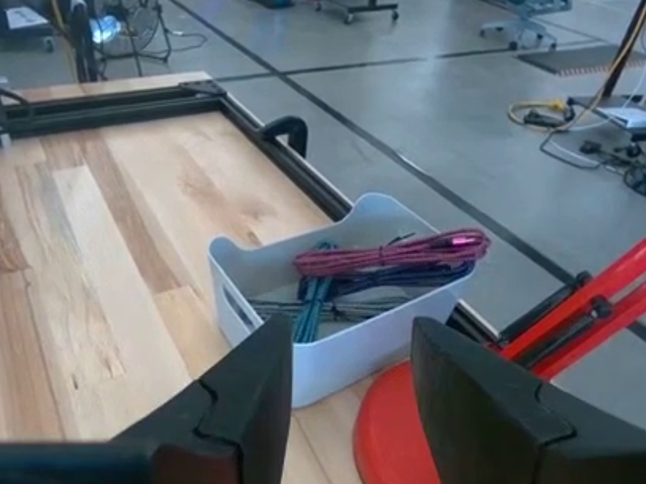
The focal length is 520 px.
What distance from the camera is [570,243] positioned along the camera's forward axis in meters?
2.151

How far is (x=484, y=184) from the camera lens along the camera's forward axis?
2463 millimetres

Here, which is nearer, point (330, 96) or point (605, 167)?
point (605, 167)

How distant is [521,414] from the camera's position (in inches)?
2.59

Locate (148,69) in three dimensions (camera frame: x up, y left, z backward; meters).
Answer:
(1.067, 1.079, -3.147)

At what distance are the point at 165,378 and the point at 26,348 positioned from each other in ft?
0.375

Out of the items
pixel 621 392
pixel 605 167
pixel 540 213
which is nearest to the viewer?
pixel 621 392

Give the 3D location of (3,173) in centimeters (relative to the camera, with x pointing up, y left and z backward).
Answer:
(7.9, 36.9, -58.0)

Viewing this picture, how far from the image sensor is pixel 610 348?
1683 millimetres

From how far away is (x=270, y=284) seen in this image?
45.9cm

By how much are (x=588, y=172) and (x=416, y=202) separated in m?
1.064

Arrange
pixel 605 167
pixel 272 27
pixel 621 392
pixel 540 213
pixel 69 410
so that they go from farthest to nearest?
pixel 272 27 > pixel 605 167 > pixel 540 213 > pixel 621 392 > pixel 69 410

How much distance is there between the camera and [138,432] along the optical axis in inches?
2.38

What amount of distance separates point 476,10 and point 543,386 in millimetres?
5786

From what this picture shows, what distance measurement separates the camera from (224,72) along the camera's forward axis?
3.231m

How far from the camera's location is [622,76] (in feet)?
12.241

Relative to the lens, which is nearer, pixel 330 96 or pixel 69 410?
pixel 69 410

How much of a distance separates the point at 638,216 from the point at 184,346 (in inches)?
99.38

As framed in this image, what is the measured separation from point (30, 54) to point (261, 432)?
3.662 m

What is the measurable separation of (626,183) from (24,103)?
9.049 ft

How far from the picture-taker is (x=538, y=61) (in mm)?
4057

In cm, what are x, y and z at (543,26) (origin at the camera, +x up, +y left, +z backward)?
(191.1, -194.9, -464.5)

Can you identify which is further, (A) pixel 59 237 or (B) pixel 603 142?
(B) pixel 603 142
